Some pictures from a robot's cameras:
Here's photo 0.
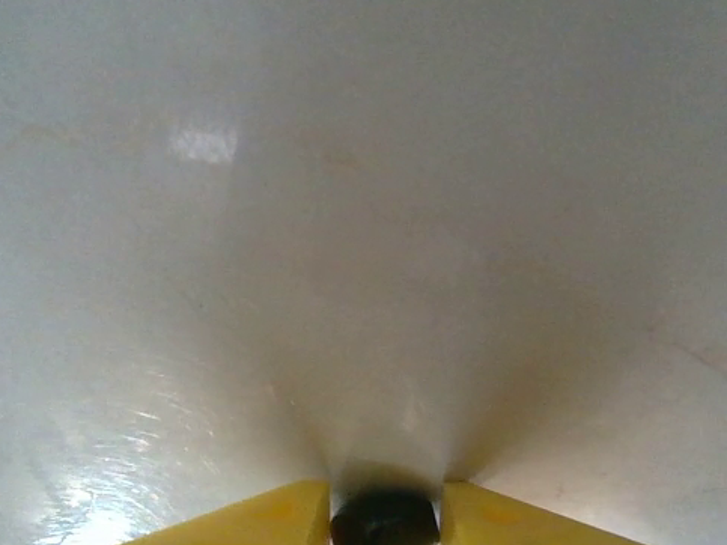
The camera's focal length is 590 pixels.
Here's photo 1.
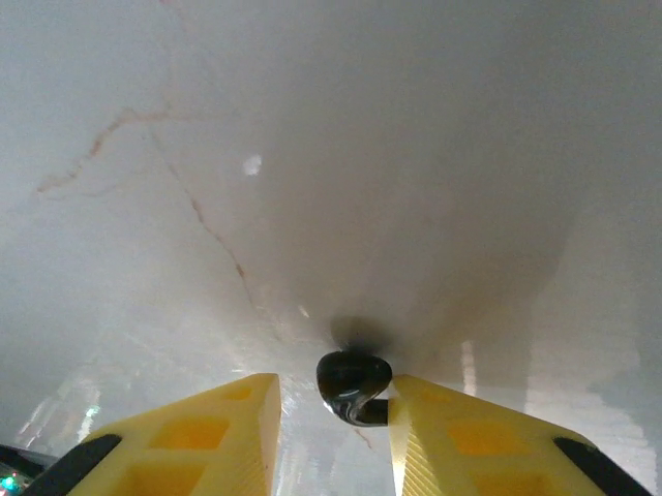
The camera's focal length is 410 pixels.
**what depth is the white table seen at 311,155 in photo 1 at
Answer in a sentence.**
In camera coordinates, the white table seen at 311,155 in photo 1 has a depth of 6.1 cm.

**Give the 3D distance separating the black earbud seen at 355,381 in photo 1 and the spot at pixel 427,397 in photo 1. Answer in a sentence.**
The straight-line distance between the black earbud seen at 355,381 in photo 1 and the spot at pixel 427,397 in photo 1 is 1.5 cm.

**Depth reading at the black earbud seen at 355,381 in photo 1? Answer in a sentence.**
The range from the camera to the black earbud seen at 355,381 in photo 1 is 8.3 cm.

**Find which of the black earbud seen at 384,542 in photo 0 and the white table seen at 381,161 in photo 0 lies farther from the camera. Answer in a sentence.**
Between the black earbud seen at 384,542 in photo 0 and the white table seen at 381,161 in photo 0, the greater distance from the camera belongs to the black earbud.

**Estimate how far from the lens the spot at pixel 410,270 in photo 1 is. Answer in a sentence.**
The z-distance from the camera to the spot at pixel 410,270 in photo 1 is 7.2 cm.

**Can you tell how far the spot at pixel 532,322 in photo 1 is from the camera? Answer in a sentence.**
From where the picture was taken, the spot at pixel 532,322 in photo 1 is about 7.4 cm away.

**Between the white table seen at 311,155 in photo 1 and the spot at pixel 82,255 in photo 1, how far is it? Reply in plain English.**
Straight-line distance, the spot at pixel 82,255 in photo 1 to the white table seen at 311,155 in photo 1: 6.8 cm.

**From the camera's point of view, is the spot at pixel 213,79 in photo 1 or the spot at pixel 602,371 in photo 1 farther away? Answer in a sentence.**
Between the spot at pixel 602,371 in photo 1 and the spot at pixel 213,79 in photo 1, the greater distance from the camera belongs to the spot at pixel 602,371 in photo 1.

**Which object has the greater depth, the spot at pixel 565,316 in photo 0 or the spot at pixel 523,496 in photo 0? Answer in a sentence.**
Comparing the spot at pixel 523,496 in photo 0 and the spot at pixel 565,316 in photo 0, the more distant object is the spot at pixel 523,496 in photo 0.

